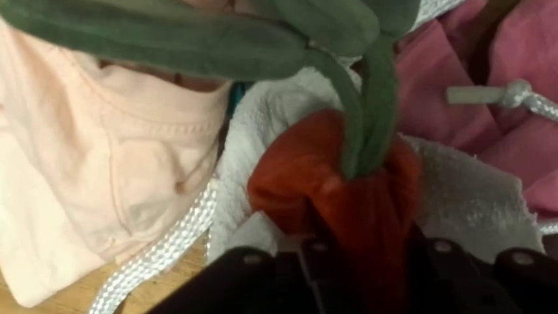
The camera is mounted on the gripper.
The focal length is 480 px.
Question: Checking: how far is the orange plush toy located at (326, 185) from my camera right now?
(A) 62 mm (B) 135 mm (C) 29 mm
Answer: B

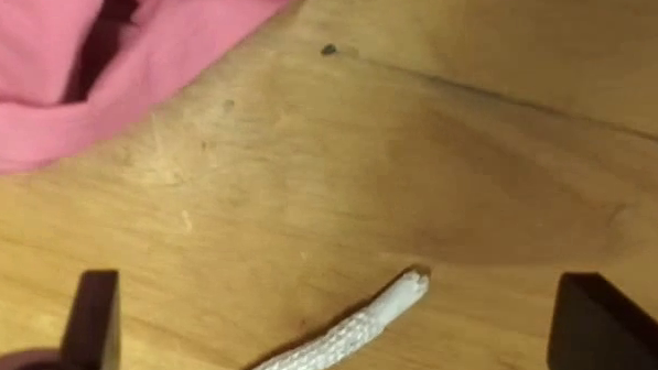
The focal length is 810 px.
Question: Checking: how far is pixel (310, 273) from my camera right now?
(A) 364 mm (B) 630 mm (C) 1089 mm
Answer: A

